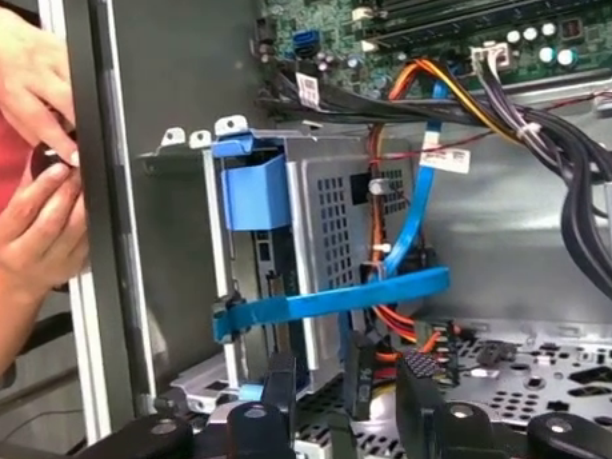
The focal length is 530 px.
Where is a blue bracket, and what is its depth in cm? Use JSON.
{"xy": [235, 318], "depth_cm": 17.0}
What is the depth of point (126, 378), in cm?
24.4
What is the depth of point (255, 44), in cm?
37.0
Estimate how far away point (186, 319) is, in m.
0.277
